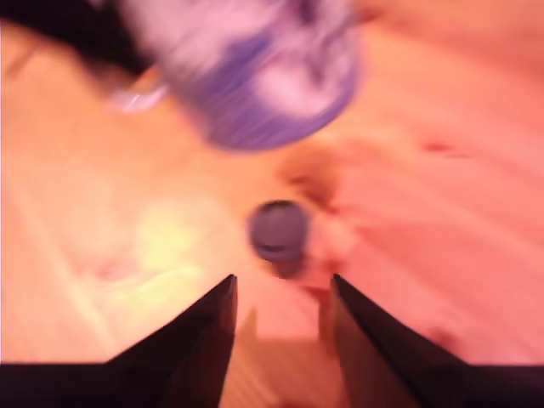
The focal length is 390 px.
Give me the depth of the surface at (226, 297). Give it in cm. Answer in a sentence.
The distance from the camera to the surface at (226, 297) is 10.9 cm.

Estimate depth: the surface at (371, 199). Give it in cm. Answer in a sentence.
The surface at (371, 199) has a depth from the camera of 25.4 cm.

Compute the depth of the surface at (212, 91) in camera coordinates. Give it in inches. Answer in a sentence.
The camera sees the surface at (212, 91) at a depth of 5.4 in.

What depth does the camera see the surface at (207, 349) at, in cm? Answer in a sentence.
The camera is separated from the surface at (207, 349) by 9.4 cm.

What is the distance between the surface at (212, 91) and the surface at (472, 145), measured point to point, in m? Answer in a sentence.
The surface at (212, 91) and the surface at (472, 145) sit about 0.204 m from each other.

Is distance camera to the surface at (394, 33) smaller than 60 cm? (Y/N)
Y

